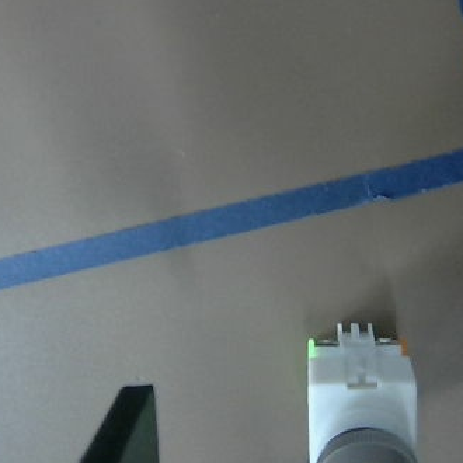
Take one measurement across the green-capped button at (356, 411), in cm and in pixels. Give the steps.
Real size ~ 3.0 cm
Endpoints: (308, 413), (417, 409)
Size in pixels = sqrt((417 - 308)**2 + (413 - 409)**2) = 109 px
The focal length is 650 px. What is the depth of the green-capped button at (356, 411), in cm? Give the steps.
Distance from the camera = focal length * real size / size in pixels = 650 * 3.0 / 109 = 17.9 cm
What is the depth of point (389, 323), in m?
0.209
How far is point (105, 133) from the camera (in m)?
0.197
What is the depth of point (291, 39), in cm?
18.9
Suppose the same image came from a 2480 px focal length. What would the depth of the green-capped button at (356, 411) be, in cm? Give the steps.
Distance from the camera = focal length * real size / size in pixels = 2480 * 3.0 / 109 = 68.3 cm
